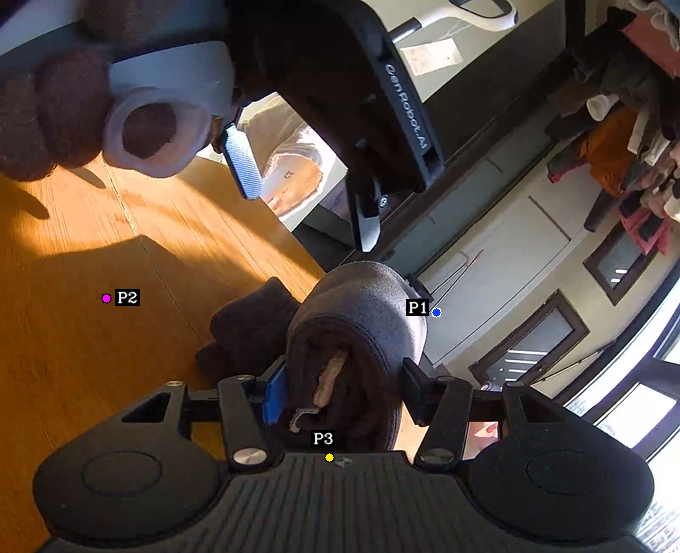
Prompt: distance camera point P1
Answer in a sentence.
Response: The distance between the lens and point P1 is 2405mm.

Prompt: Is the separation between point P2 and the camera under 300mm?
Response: Yes

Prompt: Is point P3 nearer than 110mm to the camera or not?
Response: Yes

